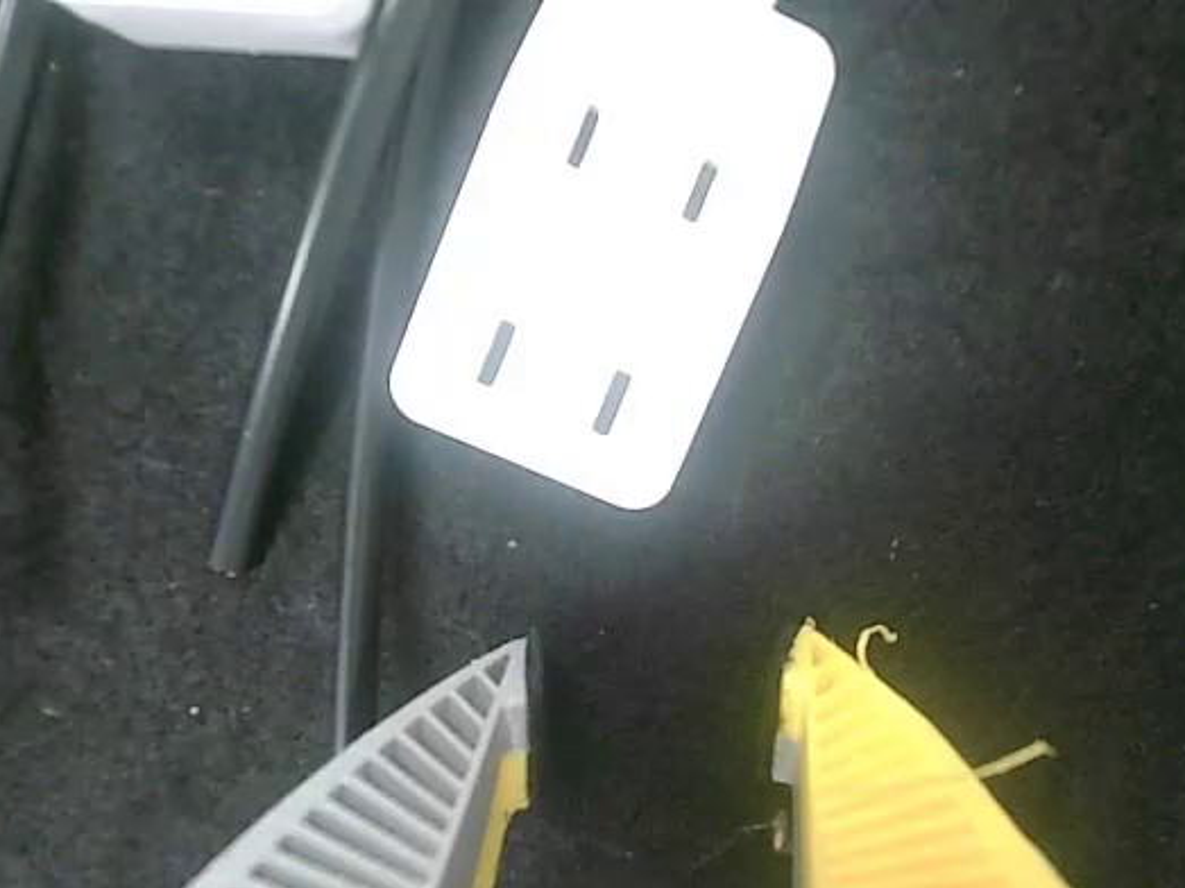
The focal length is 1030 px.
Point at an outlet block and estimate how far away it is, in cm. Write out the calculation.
Pixel: (615, 259)
Edges: (471, 165), (759, 280)
Size in pixels = sqrt((759 - 471)^2 + (280 - 165)^2) = 310 px
True size: about 2.9 cm
Distance = focal length * true size / size in pixels = 1030 * 2.9 / 310 = 9.6 cm
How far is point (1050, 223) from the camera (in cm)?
12.1
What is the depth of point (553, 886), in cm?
13.2
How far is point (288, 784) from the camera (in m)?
0.129
